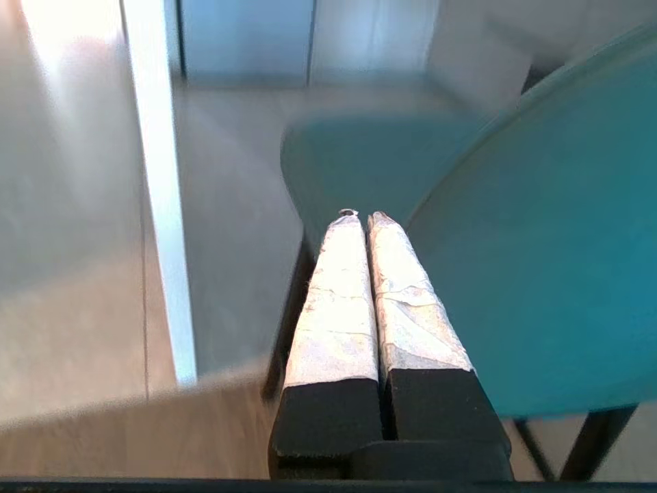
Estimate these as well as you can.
Operator: How much distance separates the camera from the surface at (579, 42)? Roughly is fine. Reply in plain English.
Robot: I'd say 1.6 metres.
Operator: Is the surface at (187, 142) farther from the camera than the surface at (273, 64)? Return a boolean.
Robot: false
Operator: Is the surface at (248, 75) or the surface at (247, 361) the nearer one? Reply in plain English.
Robot: The surface at (247, 361), it seems.
Operator: distance from camera to the surface at (293, 233)? Roughly is fine. Reply in plain English.
Robot: 1.4 metres, roughly.
